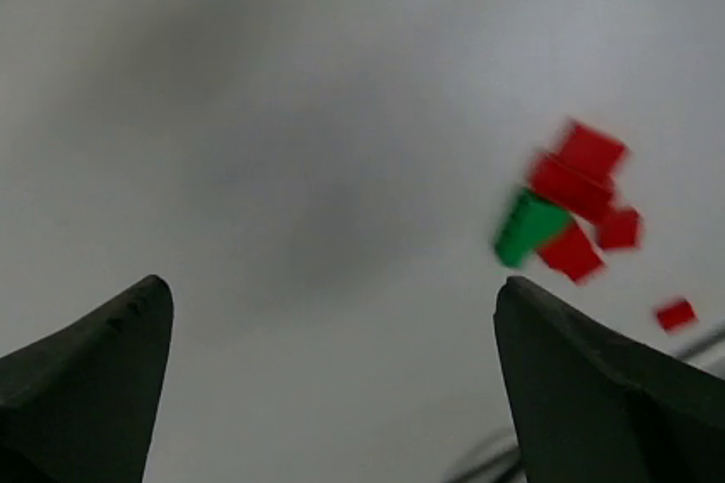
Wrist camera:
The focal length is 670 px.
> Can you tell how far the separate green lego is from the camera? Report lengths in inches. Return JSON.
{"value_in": 10.9}
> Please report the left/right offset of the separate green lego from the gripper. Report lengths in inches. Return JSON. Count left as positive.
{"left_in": -3.3}
